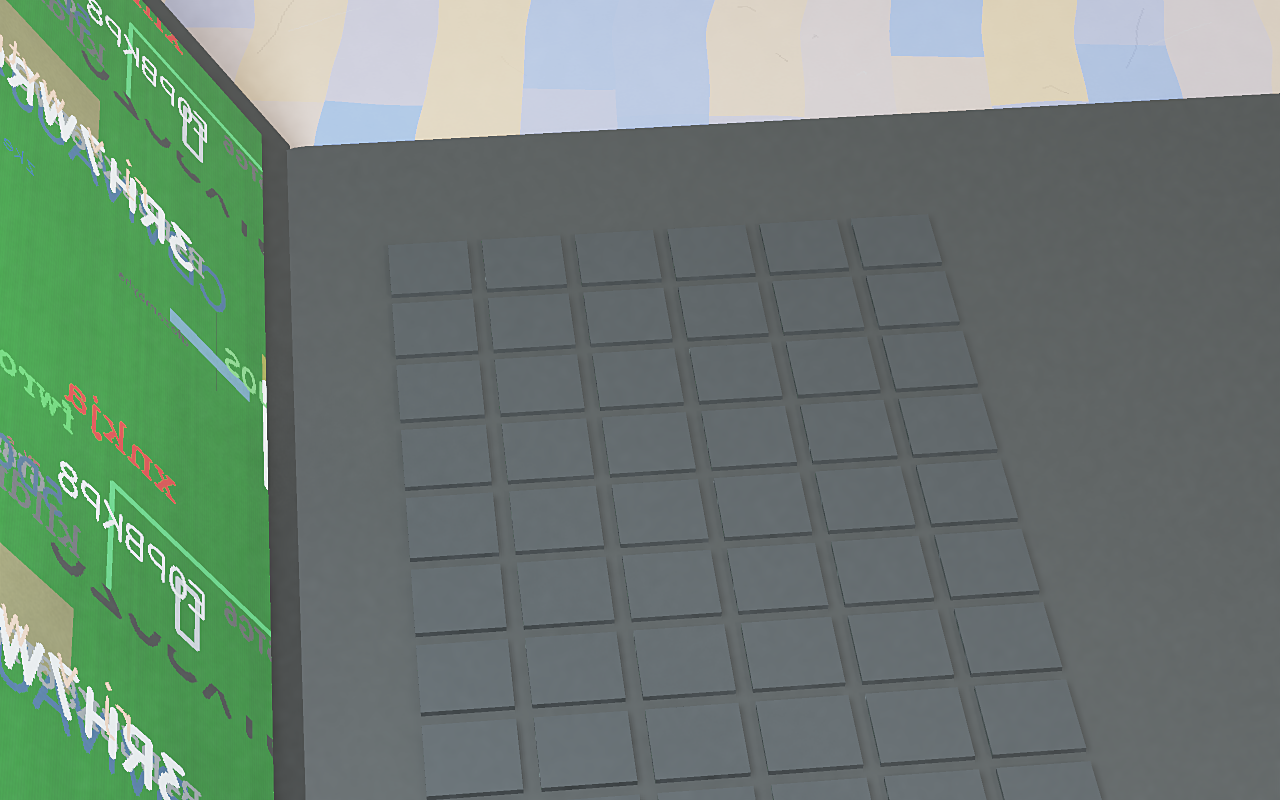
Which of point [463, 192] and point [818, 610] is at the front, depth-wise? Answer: It's point [818, 610].
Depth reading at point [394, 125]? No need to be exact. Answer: Roughly 0.66 m from the viewpoint.
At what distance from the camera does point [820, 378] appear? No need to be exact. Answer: Approximately 0.57 m.
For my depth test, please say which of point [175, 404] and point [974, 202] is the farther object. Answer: Point [974, 202], it's more distant.
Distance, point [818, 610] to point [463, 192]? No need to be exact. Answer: The distance is about 0.14 m.
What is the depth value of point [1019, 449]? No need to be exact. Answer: I'd say 0.56 m.
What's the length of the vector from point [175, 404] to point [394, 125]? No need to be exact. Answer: It comes to 0.15 m.
